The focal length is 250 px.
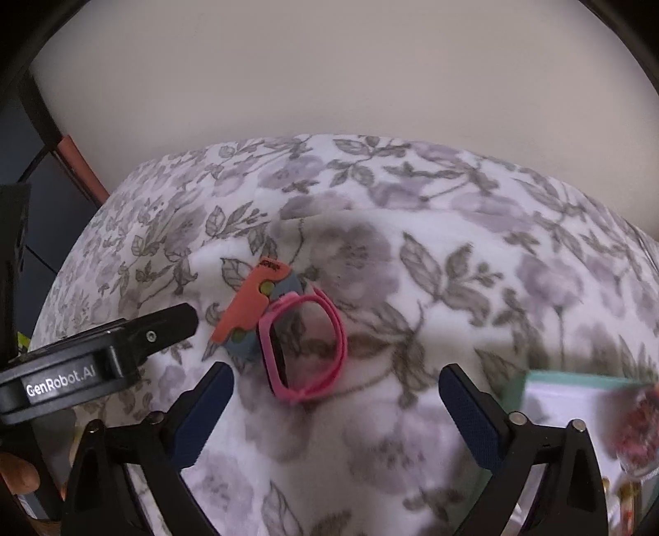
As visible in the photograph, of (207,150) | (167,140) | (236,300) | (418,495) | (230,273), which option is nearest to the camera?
(418,495)

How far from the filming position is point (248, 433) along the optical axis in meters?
0.136

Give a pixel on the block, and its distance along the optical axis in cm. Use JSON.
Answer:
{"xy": [246, 313], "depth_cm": 15.7}

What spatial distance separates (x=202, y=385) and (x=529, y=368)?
17.8cm

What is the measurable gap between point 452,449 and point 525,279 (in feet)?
0.415

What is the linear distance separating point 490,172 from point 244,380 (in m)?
0.288

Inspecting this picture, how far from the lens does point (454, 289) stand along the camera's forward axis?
6.11 inches

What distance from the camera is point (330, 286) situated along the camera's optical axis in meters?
0.176

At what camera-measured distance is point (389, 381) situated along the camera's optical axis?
138 mm

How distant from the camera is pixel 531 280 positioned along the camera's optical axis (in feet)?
0.476

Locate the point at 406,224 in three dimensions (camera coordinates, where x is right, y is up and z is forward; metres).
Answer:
(0.056, 0.050, 0.185)

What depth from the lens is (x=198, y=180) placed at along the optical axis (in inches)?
12.09

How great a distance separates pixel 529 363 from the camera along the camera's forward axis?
121 millimetres

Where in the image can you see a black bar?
[103,354]

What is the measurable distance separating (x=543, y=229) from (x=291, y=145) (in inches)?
11.94

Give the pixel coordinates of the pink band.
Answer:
[304,351]

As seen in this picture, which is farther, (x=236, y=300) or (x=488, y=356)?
(x=236, y=300)

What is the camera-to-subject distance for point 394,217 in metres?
0.191

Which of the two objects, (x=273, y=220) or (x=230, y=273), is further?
(x=273, y=220)

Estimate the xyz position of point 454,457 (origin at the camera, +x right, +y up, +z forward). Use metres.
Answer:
(0.067, -0.093, 0.108)
